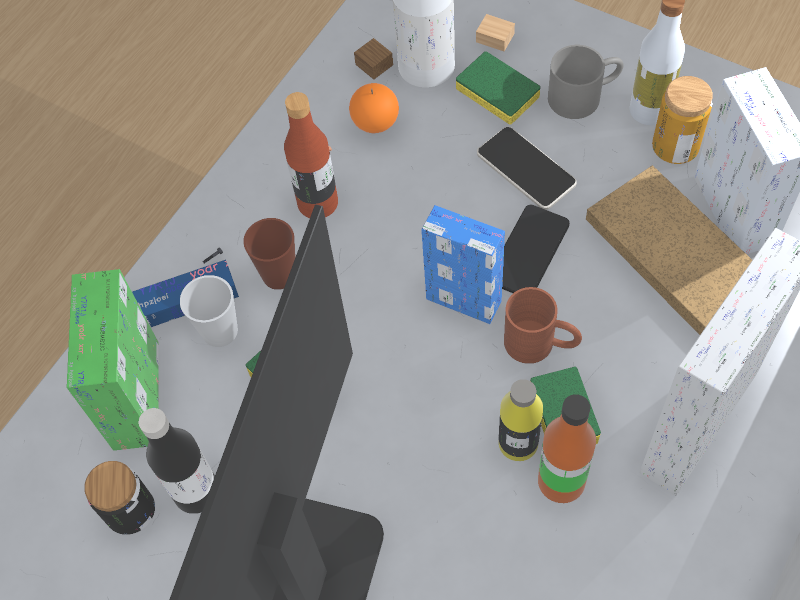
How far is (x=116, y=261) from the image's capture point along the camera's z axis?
2.490 meters

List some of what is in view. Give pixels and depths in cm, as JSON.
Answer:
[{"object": "bottle", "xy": [308, 159], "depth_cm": 152.9}]

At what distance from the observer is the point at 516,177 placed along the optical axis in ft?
5.444

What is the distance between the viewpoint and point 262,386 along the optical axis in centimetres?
104.4

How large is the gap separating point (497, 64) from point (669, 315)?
0.476 metres

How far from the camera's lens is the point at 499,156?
167.9cm

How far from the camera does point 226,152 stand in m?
1.720

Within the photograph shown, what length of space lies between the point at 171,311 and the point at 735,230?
77.7cm

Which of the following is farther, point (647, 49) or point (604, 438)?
point (647, 49)

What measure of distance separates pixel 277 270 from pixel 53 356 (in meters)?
1.022

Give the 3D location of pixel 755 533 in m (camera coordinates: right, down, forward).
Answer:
(0.434, 0.285, 1.398)

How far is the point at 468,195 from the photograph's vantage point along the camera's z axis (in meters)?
1.659

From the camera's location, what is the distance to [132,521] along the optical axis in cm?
140.3

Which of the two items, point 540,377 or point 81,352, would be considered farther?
point 540,377

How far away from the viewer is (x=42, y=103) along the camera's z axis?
106.86 inches

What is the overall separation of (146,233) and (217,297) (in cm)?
103.5

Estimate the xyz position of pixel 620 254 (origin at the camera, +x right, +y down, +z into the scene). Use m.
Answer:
(0.307, -0.063, 1.596)
